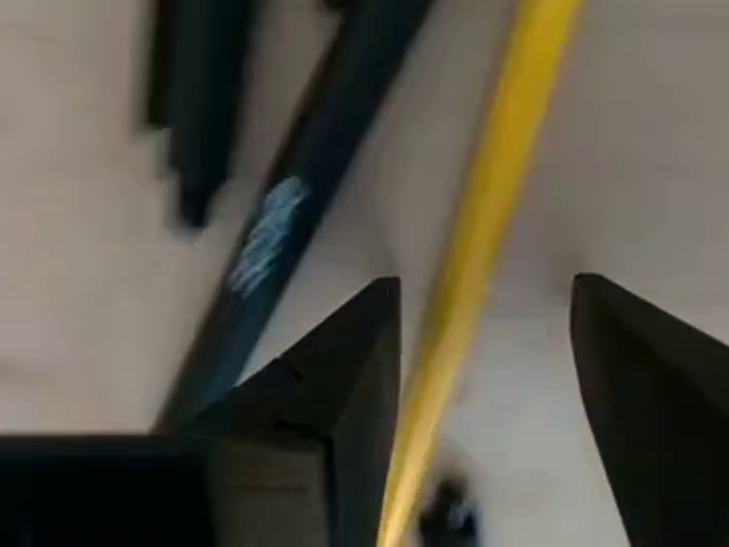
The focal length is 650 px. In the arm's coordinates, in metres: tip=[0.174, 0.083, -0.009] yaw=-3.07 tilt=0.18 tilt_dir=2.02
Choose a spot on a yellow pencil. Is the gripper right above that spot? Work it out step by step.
Yellow pencil: pixel (509, 145)
Going straight down, the gripper lands at: (481, 290)
Offset right in the picture ≈ 0.003 m
Offset up in the picture ≈ 0.028 m
Picture right, in the arm's axes = (cos(yaw), sin(yaw)) = (cos(-3.07), sin(-3.07)) = (-0.997, -0.072)
Picture up, in the arm's axes = (-sin(yaw), cos(yaw)) = (0.072, -0.997)
Move = offset right * picture right + offset up * picture up = 0.003 * (-0.997, -0.072) + 0.028 * (0.072, -0.997) = (-0.001, -0.028) m
Goal = tip + move = (0.174, 0.083) + (-0.001, -0.028) = (0.173, 0.055) m
Length of the move = sqrt((-0.001)^2 + (-0.028)^2) = 0.028 m
Lined up (within 0.02 m)? 0.028 >= 0.02, so no
